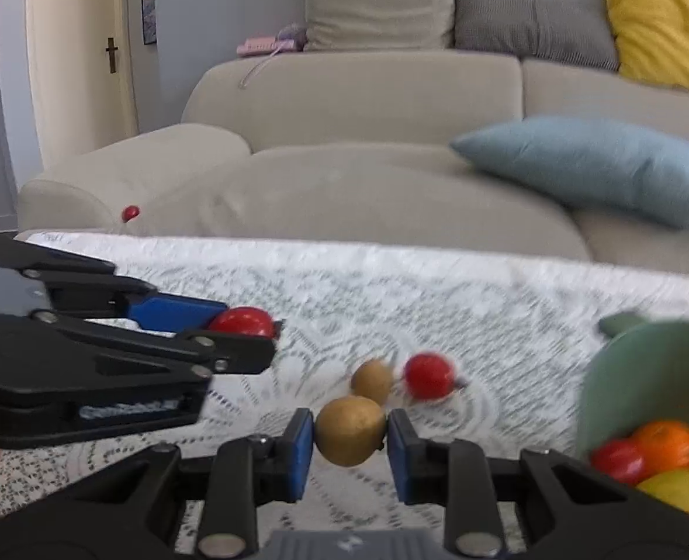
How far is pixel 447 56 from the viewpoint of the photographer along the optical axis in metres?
1.067

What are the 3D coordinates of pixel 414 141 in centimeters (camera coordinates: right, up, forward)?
(18.1, 36.3, 109.7)

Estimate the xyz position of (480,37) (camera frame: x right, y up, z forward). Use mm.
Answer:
(371, 684, 1049)

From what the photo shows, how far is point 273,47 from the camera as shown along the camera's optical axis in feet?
3.977

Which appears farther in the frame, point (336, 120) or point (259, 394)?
point (336, 120)

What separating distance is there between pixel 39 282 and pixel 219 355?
0.078m

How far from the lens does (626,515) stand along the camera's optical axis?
0.052m

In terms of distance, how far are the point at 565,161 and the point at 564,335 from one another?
0.391m

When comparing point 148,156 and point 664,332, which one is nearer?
point 664,332

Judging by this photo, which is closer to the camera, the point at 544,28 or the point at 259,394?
the point at 259,394

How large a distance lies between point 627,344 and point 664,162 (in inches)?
20.16

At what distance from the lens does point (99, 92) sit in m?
2.278

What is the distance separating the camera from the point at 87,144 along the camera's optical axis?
2252mm

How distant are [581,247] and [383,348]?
1.224ft

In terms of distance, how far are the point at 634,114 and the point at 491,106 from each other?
0.415 m

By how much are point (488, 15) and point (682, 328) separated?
3.868ft

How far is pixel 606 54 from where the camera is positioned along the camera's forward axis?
954 mm

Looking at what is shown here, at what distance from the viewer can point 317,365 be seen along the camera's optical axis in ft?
0.956

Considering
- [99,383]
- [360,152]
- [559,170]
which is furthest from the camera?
[360,152]

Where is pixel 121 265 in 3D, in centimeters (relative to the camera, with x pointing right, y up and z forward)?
(-26.1, 2.1, 46.8)

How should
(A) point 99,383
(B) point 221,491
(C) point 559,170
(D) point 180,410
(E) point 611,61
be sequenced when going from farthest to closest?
(E) point 611,61, (C) point 559,170, (D) point 180,410, (A) point 99,383, (B) point 221,491

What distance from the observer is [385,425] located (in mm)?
137

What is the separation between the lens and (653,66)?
35.42 inches
